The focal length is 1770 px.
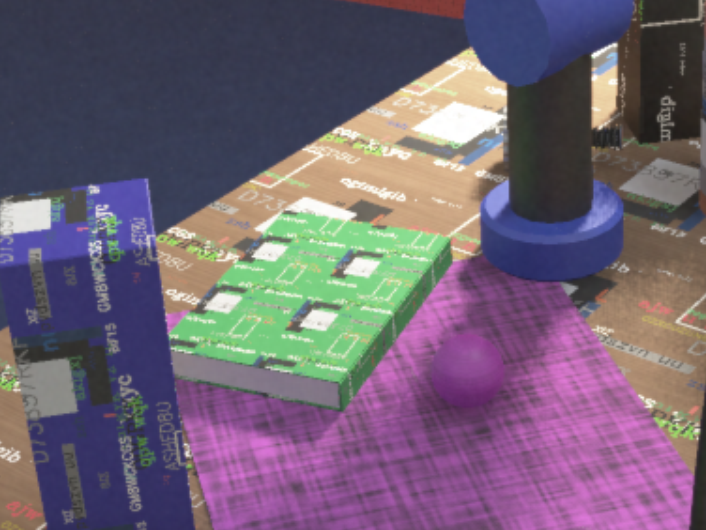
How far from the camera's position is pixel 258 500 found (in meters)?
0.975

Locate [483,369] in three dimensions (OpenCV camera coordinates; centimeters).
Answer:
(7.4, 5.9, 101.2)

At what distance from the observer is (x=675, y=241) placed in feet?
3.898

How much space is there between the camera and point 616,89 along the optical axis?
4.462ft

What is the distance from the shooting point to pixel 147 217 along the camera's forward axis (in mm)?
848

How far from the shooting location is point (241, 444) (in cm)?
102.1

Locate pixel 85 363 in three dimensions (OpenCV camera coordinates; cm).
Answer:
(-12.8, 4.7, 85.0)

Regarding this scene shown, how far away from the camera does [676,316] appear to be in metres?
1.108

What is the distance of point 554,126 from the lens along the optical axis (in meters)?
1.112

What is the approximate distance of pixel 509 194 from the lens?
1163 millimetres
